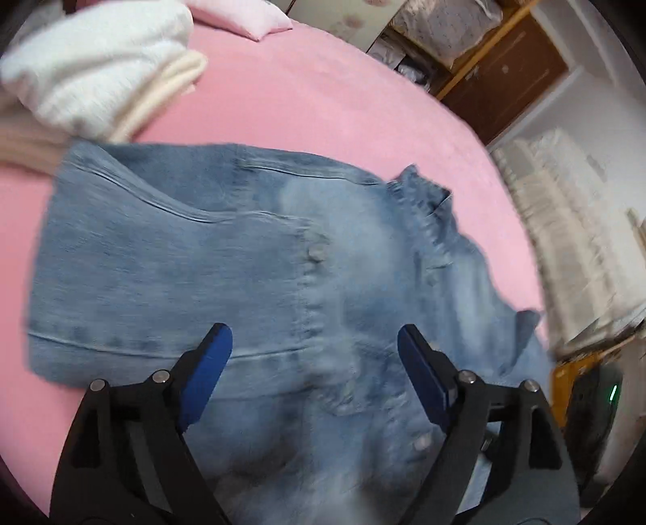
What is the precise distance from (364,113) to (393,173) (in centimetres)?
17.8

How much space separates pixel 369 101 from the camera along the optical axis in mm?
494

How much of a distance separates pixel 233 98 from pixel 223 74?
0.275 feet

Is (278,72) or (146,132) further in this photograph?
(278,72)

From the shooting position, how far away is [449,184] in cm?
47.2

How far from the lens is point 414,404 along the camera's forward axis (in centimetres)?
19.2

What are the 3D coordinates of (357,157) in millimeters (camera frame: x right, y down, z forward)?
(53, -150, 340)

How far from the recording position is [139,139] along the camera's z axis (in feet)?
0.611

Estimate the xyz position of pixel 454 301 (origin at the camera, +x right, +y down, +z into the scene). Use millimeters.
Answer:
(173, 54, 287)

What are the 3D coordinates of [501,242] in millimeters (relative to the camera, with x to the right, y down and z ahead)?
(448, -45, 500)

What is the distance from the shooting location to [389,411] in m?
0.181

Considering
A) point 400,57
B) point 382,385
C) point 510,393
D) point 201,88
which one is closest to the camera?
point 510,393

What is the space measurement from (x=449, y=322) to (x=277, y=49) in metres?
0.678

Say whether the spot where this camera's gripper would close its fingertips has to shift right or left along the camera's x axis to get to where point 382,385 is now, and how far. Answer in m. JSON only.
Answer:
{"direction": "right", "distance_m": 0.053}

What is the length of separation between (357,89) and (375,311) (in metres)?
0.555

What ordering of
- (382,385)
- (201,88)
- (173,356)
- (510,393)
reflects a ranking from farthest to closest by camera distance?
(201,88), (382,385), (173,356), (510,393)

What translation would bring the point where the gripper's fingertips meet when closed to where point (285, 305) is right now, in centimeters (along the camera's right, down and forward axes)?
(-2.6, -0.1, 5.3)

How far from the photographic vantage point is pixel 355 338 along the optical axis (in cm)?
19.7

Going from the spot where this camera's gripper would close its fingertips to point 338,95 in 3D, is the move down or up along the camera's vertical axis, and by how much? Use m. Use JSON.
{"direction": "up", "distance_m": 0.373}

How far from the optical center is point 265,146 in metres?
0.262

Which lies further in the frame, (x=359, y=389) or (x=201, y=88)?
(x=201, y=88)

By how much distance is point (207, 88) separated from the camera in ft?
0.876

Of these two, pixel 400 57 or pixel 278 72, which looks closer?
pixel 278 72

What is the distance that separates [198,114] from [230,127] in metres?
0.046

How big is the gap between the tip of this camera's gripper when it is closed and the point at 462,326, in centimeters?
23.8

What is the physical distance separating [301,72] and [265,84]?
0.149 m

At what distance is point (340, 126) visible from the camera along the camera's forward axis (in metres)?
0.367
